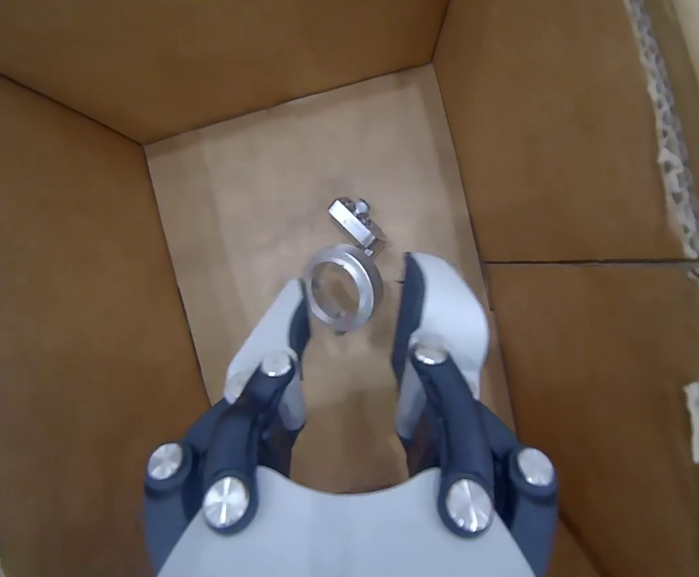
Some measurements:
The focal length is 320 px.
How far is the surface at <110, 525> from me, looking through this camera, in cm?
Roughly 14.3cm.
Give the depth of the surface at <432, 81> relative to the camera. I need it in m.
0.211m from the camera.
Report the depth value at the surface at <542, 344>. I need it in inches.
It's 6.3in away.
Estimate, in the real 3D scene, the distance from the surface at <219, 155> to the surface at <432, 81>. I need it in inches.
I'd say 6.3in.
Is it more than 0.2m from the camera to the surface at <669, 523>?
no
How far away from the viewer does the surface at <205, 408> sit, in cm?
Roughly 23.8cm from the viewpoint.
